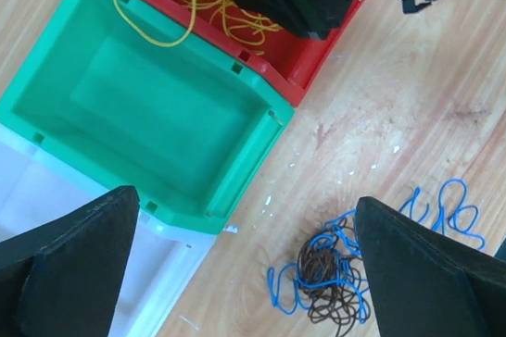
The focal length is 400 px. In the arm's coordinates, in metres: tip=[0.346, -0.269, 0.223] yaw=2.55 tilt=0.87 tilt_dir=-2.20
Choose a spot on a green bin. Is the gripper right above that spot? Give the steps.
Green bin: pixel (124, 99)
Where the gripper would land: (239, 172)
Offset right in the image ≈ -0.100 m
Offset up in the image ≈ 0.058 m
Image right, in the arm's axes = (cos(yaw), sin(yaw)) = (cos(2.55), sin(2.55)) = (-0.830, 0.558)
Image up, in the arm's axes = (-sin(yaw), cos(yaw)) = (-0.558, -0.830)
Move = offset right · image right + offset up · image up = -0.100 · (-0.830, 0.558) + 0.058 · (-0.558, -0.830) = (0.051, -0.104) m
New position = tip + move = (0.346, -0.269) + (0.051, -0.104) = (0.397, -0.373) m
Length of the move = √(0.051² + (-0.104)²) = 0.116 m
Lined up (within 0.02 m)? 0.116 ≥ 0.02, so no
